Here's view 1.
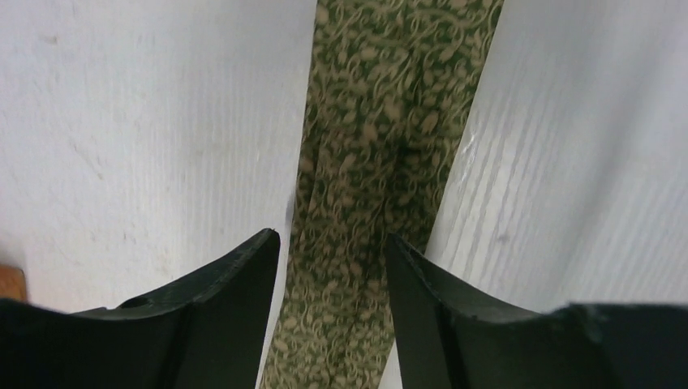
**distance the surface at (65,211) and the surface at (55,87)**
Around 2.5 in.

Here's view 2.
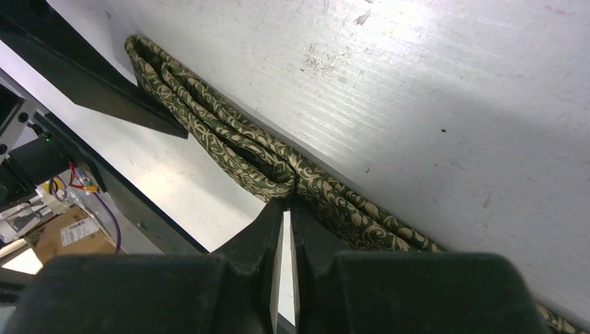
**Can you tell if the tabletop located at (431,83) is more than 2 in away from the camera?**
Yes.

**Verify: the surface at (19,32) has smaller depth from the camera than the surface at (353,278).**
No.

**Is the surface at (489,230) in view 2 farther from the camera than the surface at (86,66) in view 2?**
No.

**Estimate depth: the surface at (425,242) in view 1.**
About 6.0 in.

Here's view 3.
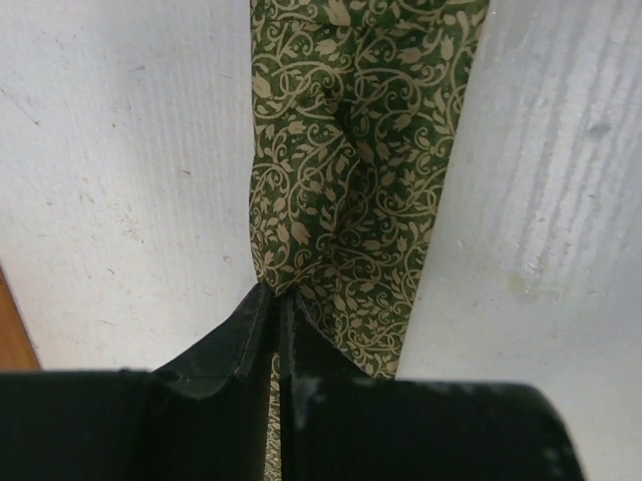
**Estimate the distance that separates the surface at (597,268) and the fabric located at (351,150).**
Somewhere around 3.3 in.

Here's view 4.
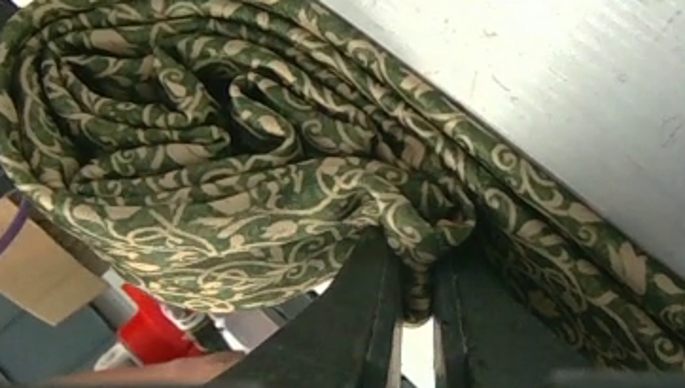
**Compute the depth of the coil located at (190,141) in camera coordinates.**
About 5.5 in.

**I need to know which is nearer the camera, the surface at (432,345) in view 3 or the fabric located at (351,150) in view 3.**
I'd say the fabric located at (351,150) in view 3.

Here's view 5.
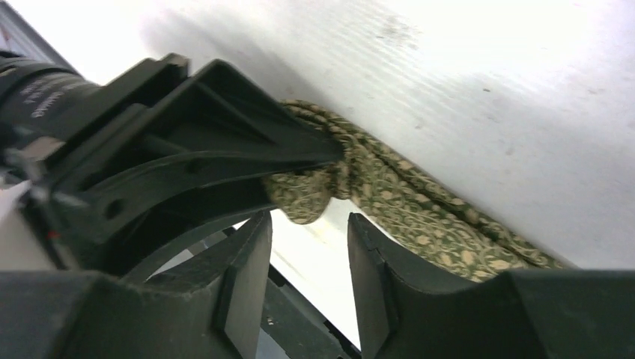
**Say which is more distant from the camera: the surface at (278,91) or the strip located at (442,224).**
The surface at (278,91) is the farther one.

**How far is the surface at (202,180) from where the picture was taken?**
Close to 5.4 in.

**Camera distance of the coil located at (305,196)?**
About 6.9 in from the camera.

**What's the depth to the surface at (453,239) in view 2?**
Looks like 4.2 in.

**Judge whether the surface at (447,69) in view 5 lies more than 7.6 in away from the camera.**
No.

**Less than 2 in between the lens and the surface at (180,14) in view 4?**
No.

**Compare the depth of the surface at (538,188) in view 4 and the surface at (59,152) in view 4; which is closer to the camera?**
Should be the surface at (538,188) in view 4.

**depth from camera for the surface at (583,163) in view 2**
Roughly 2.7 in from the viewpoint.

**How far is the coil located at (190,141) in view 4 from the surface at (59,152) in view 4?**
Straight line: 0.8 in.

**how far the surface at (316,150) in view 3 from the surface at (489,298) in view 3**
Close to 3.1 in.

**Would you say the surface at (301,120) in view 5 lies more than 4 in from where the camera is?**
Yes.

